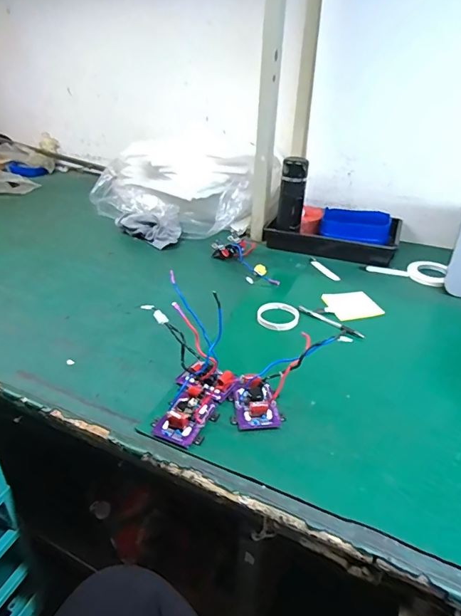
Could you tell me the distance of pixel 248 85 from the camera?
157.0cm

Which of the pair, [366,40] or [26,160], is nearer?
[366,40]

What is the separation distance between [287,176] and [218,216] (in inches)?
9.87

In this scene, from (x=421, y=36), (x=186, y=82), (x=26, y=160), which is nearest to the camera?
(x=421, y=36)

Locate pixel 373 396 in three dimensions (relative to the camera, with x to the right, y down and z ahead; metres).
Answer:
(0.241, 0.148, 0.706)

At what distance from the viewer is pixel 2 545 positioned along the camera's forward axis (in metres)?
0.85

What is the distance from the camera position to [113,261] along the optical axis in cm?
118.3

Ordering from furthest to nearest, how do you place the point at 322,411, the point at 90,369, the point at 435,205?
the point at 435,205 → the point at 90,369 → the point at 322,411

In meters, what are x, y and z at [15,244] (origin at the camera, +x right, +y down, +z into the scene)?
(-0.679, -0.200, 1.299)

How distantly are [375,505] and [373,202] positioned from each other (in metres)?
1.04

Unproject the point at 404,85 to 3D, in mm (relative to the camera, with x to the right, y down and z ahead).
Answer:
(501, -642, 1197)

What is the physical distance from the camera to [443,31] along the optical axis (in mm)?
1114

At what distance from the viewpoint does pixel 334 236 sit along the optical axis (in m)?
1.23

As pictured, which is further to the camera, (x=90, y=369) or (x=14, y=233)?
(x=14, y=233)

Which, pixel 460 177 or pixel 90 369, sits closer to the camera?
pixel 90 369

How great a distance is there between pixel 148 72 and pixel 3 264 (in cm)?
112.2

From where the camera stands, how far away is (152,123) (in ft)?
6.06

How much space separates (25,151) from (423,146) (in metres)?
1.71

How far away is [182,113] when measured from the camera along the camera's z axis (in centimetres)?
173.7

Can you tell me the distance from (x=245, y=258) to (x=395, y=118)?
623 millimetres

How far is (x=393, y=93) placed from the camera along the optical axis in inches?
47.81

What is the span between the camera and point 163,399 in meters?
0.69

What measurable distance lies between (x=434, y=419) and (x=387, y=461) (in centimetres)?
12.4
